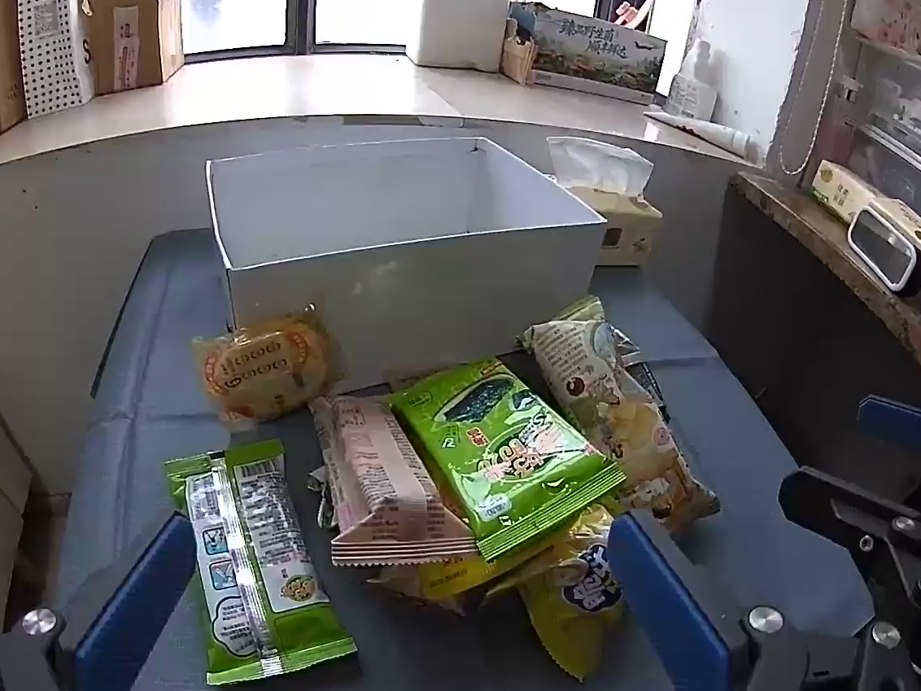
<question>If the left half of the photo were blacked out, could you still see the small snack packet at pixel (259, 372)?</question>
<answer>no</answer>
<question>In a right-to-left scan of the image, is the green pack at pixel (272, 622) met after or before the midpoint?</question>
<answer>after</answer>
